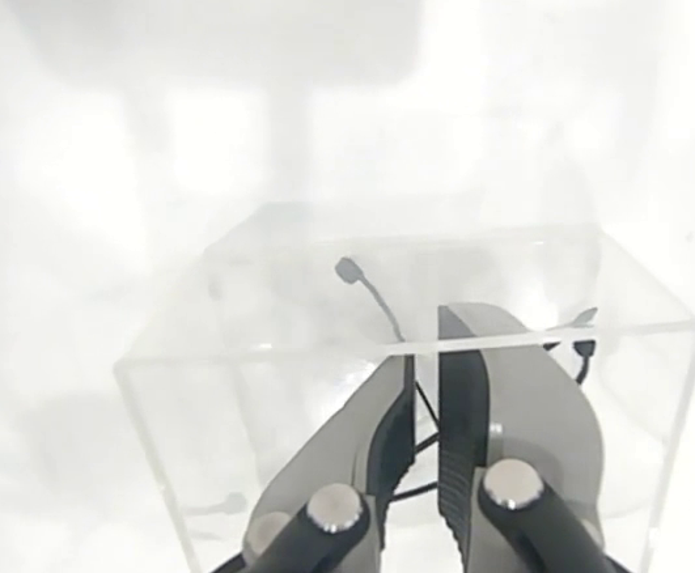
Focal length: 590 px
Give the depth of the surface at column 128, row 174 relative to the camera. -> 12.7 cm.
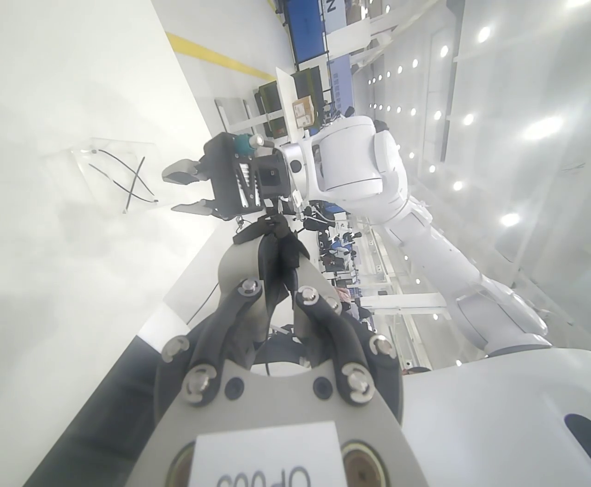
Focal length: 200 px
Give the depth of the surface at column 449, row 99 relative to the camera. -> 438.6 cm.
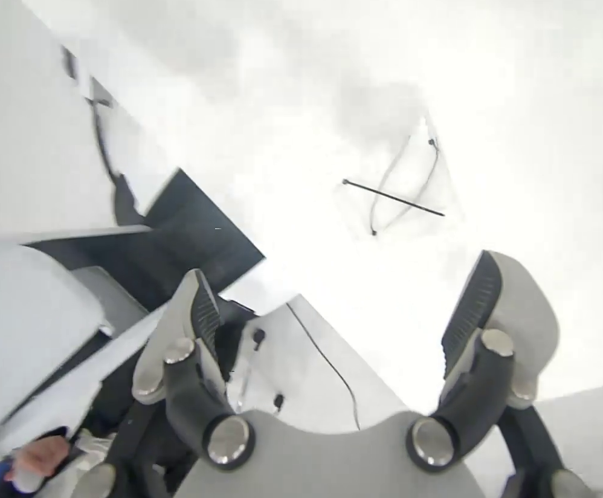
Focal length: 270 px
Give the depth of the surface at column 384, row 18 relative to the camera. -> 19.4 cm.
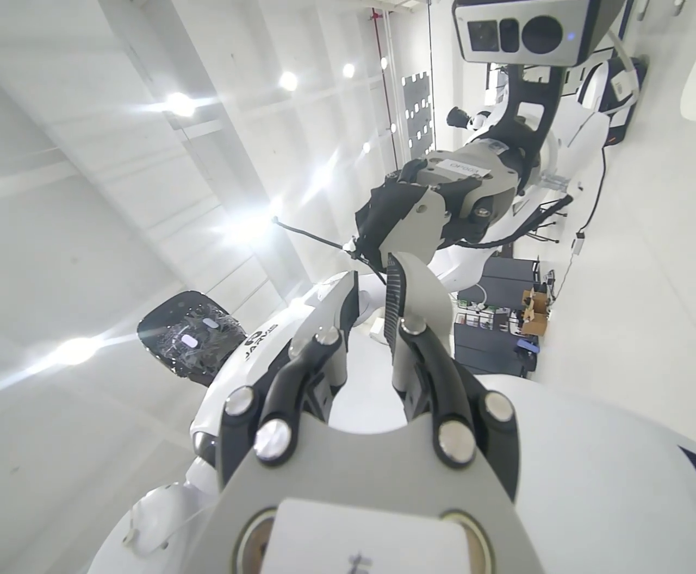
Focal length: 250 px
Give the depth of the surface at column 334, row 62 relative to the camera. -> 534.2 cm.
